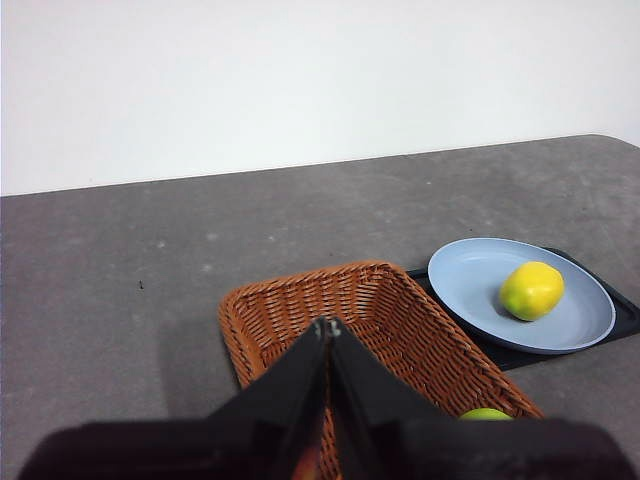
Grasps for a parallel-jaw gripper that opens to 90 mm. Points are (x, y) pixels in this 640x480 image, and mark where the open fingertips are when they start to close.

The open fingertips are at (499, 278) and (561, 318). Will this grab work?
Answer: Yes

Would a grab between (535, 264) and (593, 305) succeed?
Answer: No

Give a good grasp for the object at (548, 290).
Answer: [[492, 282], [569, 310]]

